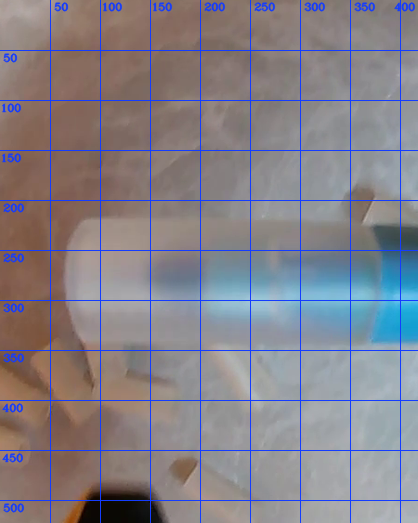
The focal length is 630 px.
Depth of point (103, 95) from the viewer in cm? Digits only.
23.3
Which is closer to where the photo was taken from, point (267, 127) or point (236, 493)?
point (267, 127)
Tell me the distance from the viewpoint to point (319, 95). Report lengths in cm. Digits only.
20.3
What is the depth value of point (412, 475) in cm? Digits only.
23.0
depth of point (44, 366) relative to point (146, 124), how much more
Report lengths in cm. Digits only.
5.4
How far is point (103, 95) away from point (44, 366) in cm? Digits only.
12.8
